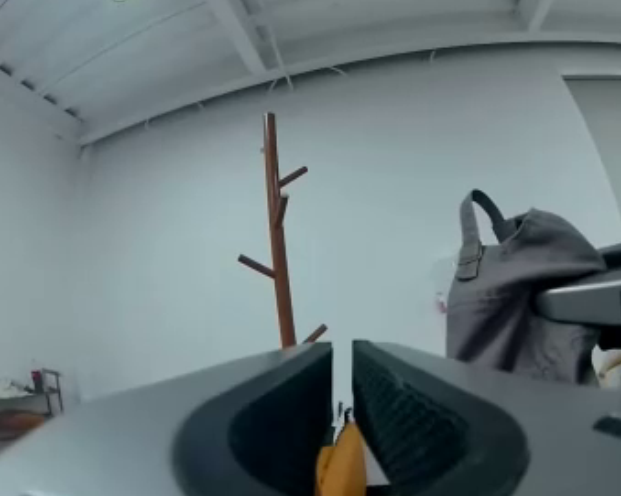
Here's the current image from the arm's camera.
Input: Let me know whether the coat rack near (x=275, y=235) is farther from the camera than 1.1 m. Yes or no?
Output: no
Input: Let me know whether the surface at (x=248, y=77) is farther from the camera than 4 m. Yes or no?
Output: no
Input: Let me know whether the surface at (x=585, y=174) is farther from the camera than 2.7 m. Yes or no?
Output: no
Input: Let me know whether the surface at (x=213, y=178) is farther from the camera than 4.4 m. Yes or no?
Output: no
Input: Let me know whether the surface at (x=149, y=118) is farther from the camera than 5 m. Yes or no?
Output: no
